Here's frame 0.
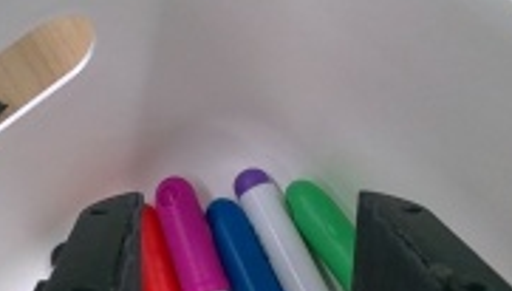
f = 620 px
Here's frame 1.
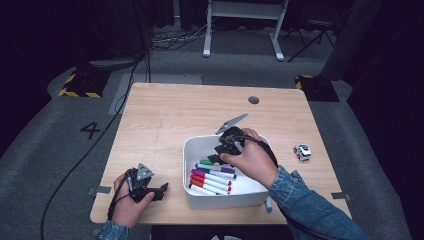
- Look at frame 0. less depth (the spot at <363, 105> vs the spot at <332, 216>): spot at <363, 105>
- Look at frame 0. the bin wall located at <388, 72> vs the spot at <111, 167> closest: bin wall located at <388, 72>
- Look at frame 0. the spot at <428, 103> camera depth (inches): 6
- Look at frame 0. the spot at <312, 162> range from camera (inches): 9
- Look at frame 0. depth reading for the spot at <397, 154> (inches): 7
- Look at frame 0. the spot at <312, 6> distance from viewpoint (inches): 7
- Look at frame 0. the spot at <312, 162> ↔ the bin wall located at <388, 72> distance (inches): 3
